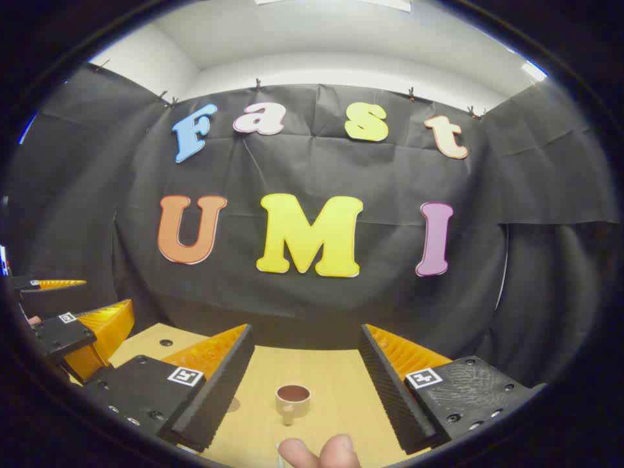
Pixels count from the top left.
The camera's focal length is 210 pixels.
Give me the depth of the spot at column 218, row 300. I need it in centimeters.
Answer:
Around 70.2 cm.
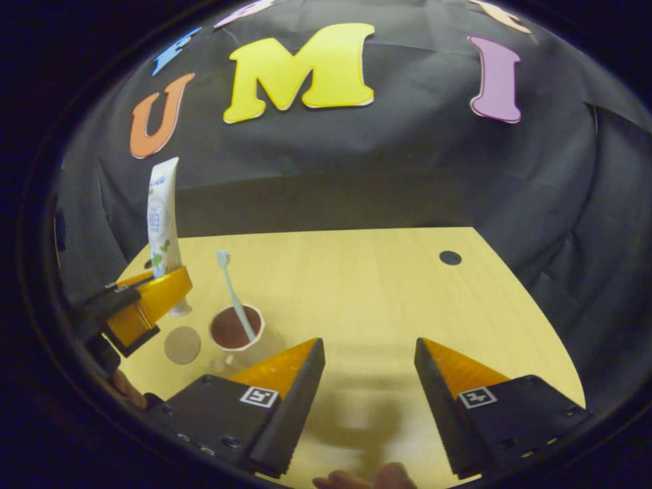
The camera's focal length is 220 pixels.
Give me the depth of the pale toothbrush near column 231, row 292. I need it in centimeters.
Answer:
Around 25.5 cm.
